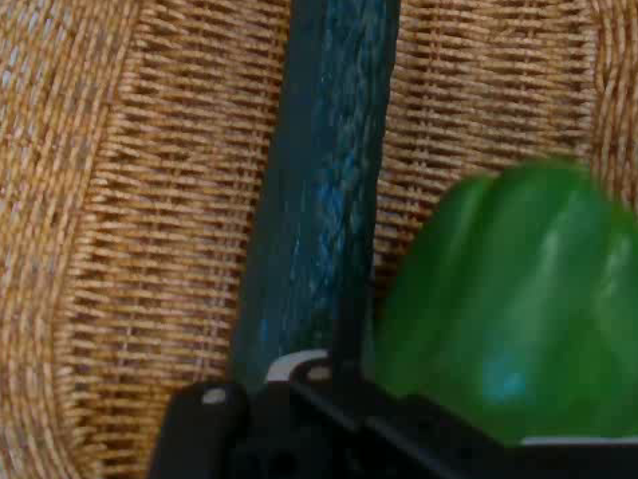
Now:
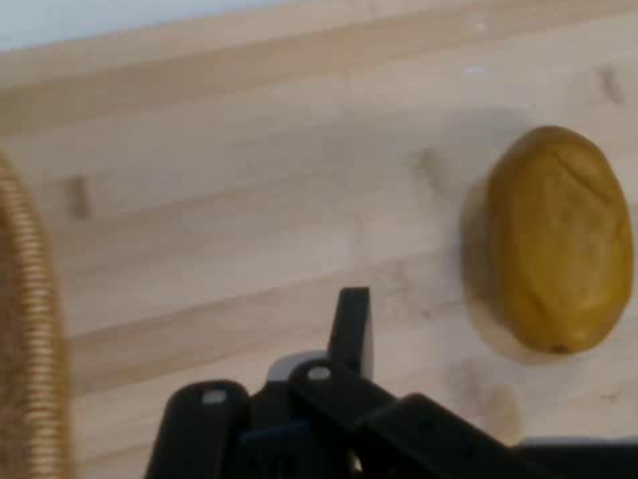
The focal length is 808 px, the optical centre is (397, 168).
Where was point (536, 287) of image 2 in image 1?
out of view
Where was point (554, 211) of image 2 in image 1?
out of view
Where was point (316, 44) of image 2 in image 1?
out of view
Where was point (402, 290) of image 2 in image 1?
out of view
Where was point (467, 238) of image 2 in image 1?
out of view
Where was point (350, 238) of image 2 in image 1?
out of view
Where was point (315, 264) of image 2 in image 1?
out of view
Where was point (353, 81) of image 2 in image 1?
out of view
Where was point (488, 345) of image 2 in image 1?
out of view
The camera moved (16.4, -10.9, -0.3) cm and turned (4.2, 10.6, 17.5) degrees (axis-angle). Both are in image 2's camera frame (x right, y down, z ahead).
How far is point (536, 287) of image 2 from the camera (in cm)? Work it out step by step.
In image 1: out of view, so can't triangulate
Depth by eye ≈ 30.5 cm
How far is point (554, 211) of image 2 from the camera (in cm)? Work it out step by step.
In image 1: out of view, so can't triangulate
Depth by eye ≈ 31.2 cm
